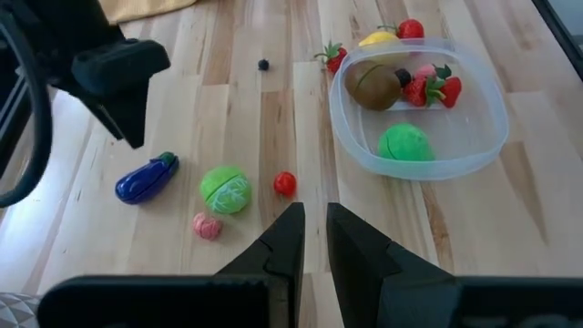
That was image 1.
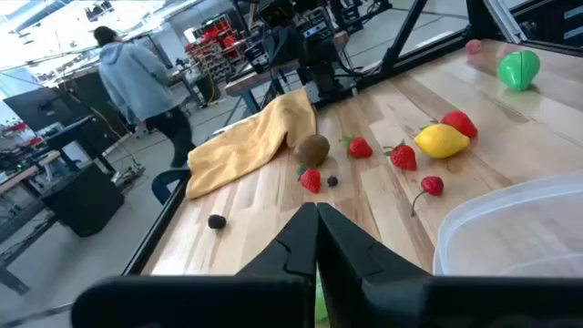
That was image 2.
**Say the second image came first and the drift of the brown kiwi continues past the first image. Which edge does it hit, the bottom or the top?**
The top

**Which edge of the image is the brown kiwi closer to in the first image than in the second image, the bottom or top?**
Top

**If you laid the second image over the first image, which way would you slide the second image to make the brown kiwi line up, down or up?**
Up

